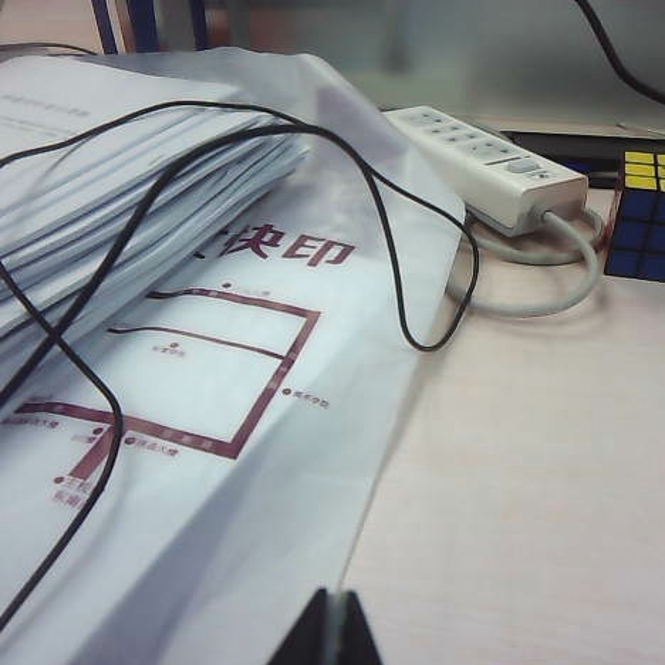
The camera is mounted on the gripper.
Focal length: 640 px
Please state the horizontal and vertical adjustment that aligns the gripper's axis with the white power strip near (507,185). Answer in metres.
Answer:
right 0.074 and down 0.030
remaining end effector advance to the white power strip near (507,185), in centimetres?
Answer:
33.7
